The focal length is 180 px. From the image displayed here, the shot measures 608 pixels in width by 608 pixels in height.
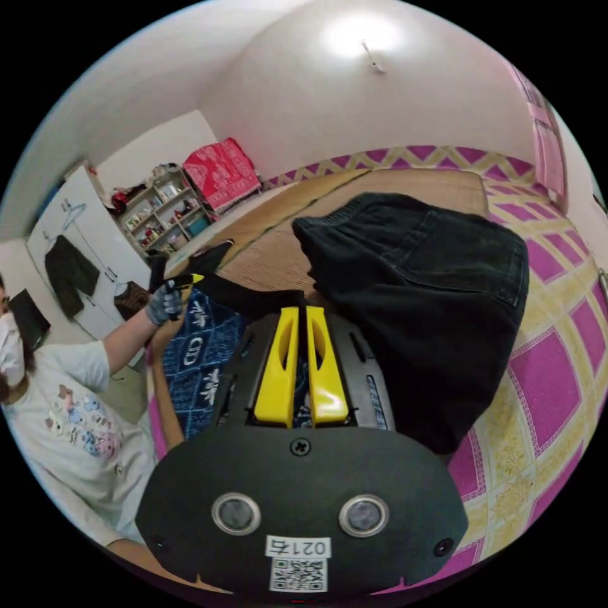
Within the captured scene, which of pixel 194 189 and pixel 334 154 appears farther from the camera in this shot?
pixel 194 189

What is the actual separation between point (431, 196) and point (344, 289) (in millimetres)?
718

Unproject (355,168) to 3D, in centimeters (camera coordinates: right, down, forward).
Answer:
(45.7, -126.5, 130.1)

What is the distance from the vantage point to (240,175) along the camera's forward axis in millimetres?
2116

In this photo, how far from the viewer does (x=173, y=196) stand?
6.246 feet

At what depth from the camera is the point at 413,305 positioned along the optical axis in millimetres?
147

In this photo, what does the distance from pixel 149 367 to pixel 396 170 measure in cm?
177.4

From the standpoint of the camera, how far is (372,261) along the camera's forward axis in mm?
194

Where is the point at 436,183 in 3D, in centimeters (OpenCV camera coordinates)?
(65.9, -62.3, 62.2)

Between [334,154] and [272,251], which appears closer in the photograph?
[272,251]

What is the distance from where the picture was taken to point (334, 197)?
2.735 feet

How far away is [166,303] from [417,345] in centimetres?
55.2

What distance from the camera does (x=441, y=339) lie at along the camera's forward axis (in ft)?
0.415

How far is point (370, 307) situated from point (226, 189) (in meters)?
2.827

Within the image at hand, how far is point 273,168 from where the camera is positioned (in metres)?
1.992

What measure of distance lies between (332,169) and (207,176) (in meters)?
1.779

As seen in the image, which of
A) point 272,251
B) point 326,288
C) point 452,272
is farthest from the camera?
point 272,251

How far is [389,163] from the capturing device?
1.061 meters

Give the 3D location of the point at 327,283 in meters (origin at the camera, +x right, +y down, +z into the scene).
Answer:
(0.028, -0.031, 0.220)

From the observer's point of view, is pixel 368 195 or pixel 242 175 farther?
pixel 242 175

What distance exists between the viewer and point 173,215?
2.025m

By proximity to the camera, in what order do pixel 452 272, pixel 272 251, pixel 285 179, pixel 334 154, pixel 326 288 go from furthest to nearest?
pixel 285 179, pixel 334 154, pixel 272 251, pixel 326 288, pixel 452 272

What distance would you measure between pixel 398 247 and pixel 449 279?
3.03 inches
